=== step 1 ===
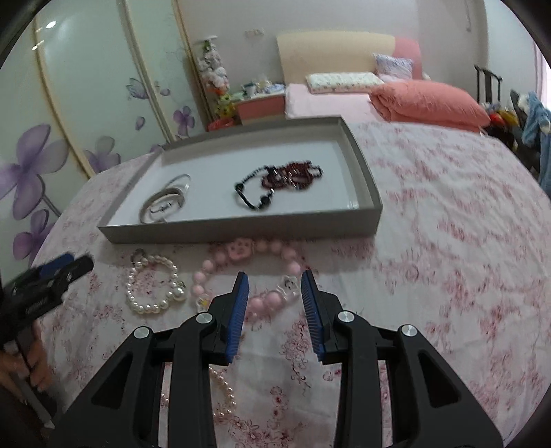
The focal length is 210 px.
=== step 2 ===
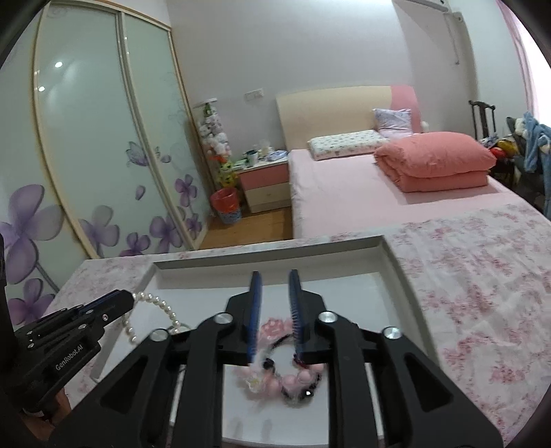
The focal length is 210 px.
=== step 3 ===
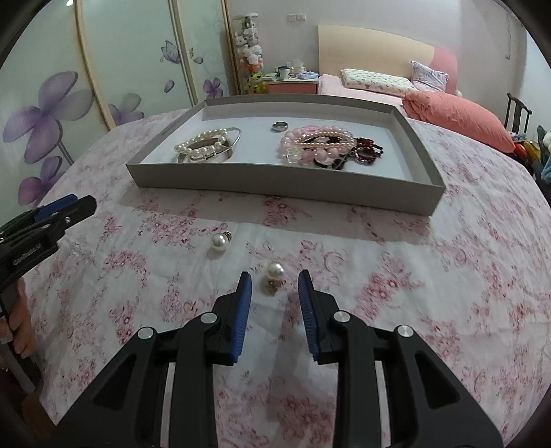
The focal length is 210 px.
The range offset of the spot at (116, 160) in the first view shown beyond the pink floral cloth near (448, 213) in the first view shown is 30.4 inches.
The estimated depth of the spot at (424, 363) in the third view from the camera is 1.9 inches.
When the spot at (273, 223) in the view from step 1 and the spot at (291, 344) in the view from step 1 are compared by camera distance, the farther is the spot at (273, 223) in the view from step 1.
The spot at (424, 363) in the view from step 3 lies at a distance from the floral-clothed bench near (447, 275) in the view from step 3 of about 4.2 inches.
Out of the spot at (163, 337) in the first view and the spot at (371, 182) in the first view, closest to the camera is the spot at (163, 337) in the first view.
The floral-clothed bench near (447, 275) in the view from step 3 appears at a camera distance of 4.7 inches.
